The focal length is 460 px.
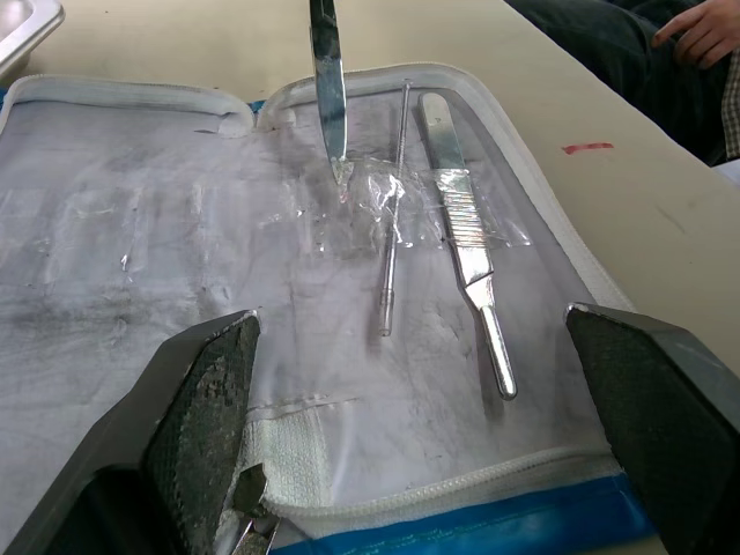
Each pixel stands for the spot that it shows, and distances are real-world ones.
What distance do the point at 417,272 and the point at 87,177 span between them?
100mm

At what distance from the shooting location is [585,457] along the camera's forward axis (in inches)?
3.33

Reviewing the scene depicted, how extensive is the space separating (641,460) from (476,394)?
3.0cm

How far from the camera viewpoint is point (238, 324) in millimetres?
87

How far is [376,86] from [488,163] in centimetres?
5.8

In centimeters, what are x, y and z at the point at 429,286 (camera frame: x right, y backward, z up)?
(1.4, -11.0, -0.2)

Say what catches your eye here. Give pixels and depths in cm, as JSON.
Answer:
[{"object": "thin probe", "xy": [391, 243], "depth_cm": 11.9}]

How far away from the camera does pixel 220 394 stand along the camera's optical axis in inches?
2.98

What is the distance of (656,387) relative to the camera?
0.069 metres

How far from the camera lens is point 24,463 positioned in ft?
0.262

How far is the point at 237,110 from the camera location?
6.54 inches

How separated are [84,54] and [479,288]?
0.226 metres

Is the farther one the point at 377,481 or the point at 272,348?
the point at 272,348

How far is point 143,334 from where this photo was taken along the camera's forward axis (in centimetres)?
10.2

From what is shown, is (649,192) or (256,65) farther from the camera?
(256,65)

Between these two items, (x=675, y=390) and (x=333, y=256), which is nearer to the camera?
(x=675, y=390)

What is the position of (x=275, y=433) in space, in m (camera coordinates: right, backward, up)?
(-0.018, -0.088, -0.030)

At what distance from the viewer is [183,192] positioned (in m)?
0.128
